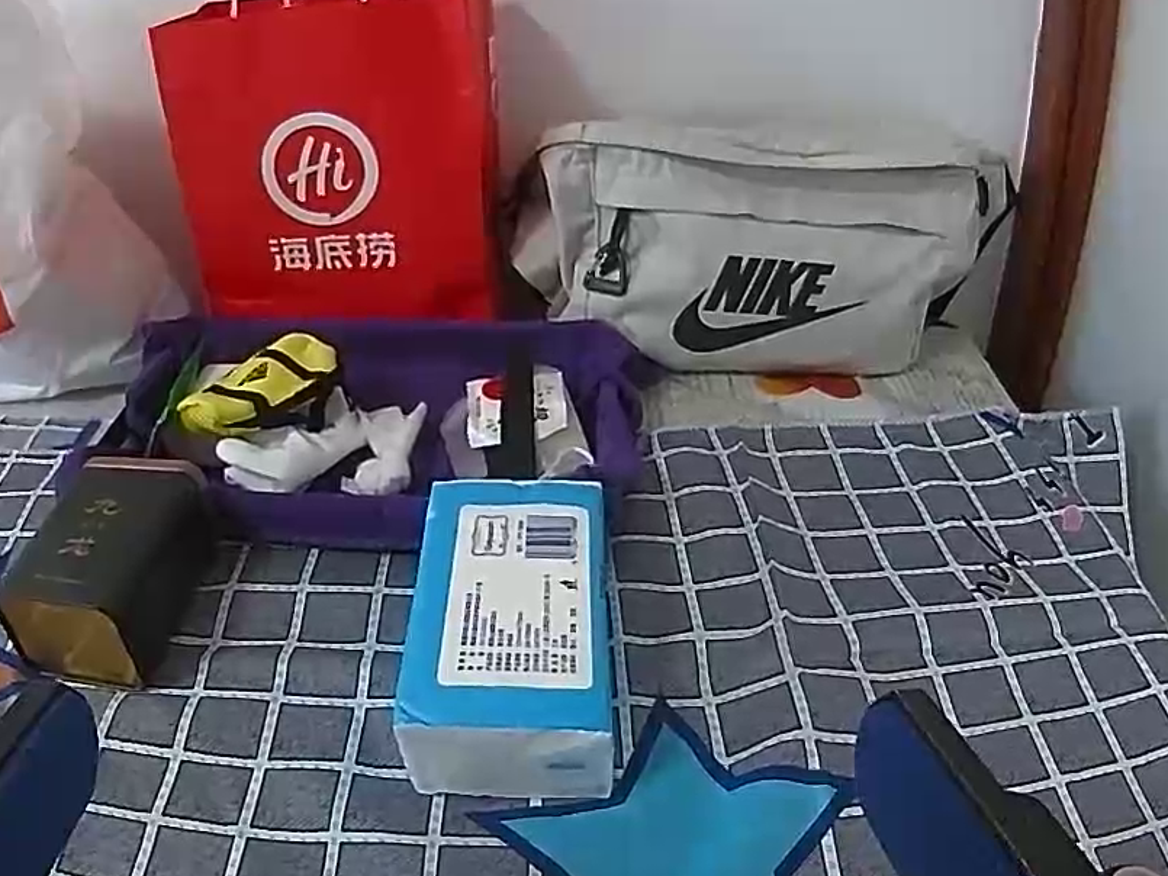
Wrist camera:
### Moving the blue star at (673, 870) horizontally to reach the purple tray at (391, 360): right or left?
left

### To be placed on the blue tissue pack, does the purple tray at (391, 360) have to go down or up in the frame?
down

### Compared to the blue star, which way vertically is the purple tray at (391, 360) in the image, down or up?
up

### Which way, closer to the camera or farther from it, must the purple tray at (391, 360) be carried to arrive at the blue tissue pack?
closer

